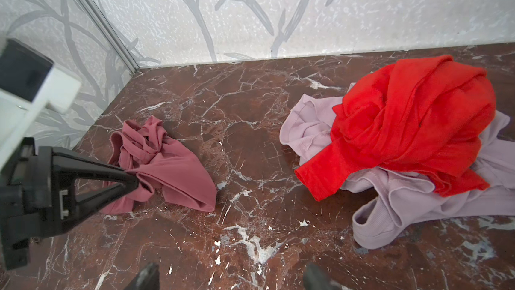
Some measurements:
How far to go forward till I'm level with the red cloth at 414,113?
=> 16.7 centimetres in the pointing direction.
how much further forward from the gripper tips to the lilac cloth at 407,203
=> I'd say 12.7 centimetres.
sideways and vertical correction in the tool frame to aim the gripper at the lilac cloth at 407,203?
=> Move 21.5 centimetres right and 6.8 centimetres down.
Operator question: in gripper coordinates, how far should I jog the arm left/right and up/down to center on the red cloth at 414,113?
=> The gripper should go 22.0 centimetres right and 2.2 centimetres up.
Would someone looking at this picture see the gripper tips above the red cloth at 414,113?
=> No.
